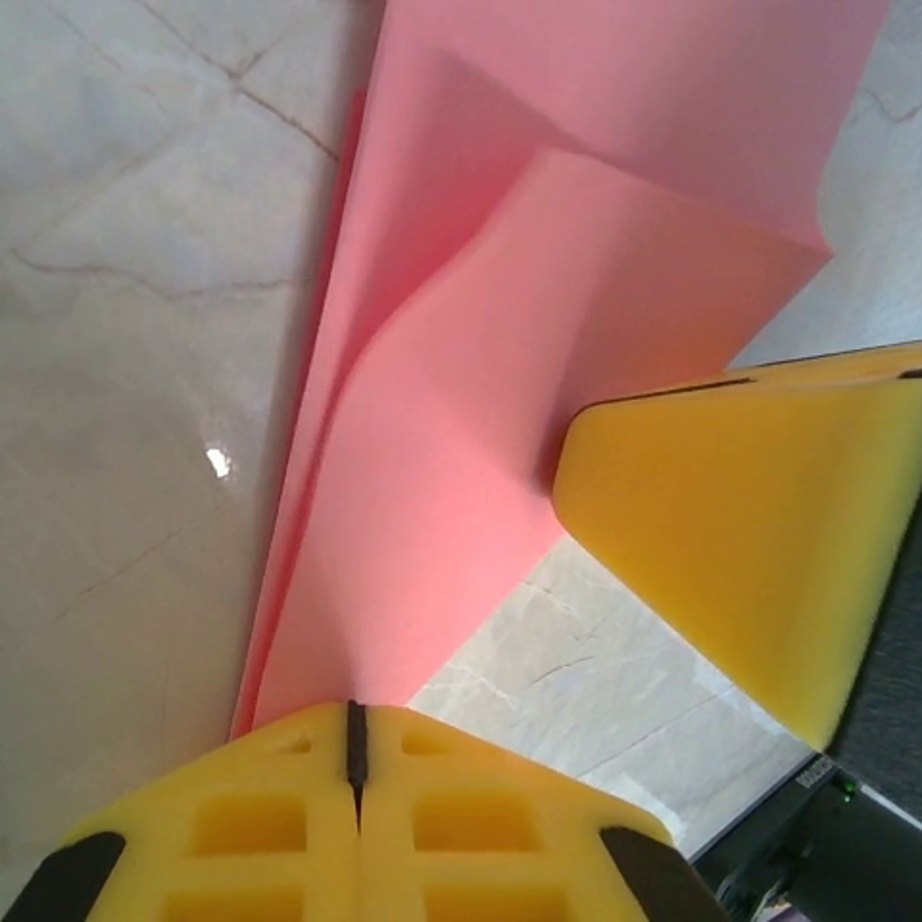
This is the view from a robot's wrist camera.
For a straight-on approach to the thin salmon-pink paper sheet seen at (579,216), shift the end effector 1.0 inches right and 2.4 inches up.
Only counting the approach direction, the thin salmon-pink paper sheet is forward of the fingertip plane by 0.9 inches.
